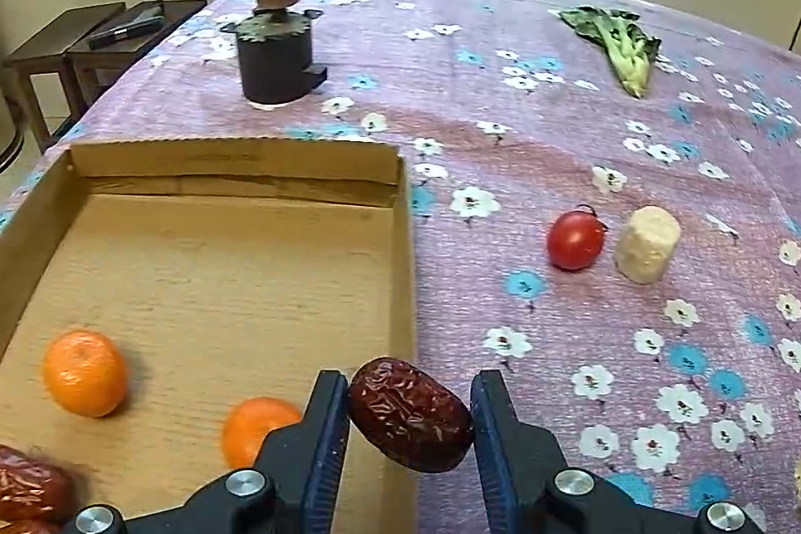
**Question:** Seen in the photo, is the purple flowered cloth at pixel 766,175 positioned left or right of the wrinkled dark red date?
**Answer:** Right.

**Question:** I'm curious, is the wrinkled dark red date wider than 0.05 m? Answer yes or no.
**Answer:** No.

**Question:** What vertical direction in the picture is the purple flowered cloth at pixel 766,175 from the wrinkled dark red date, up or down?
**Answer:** Up.

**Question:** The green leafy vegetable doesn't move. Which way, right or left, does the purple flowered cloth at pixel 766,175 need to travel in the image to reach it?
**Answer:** Left.

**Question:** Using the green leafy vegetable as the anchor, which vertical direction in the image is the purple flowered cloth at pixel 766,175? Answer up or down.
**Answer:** Down.

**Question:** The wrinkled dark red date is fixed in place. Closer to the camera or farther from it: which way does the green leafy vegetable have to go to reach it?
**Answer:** Closer.

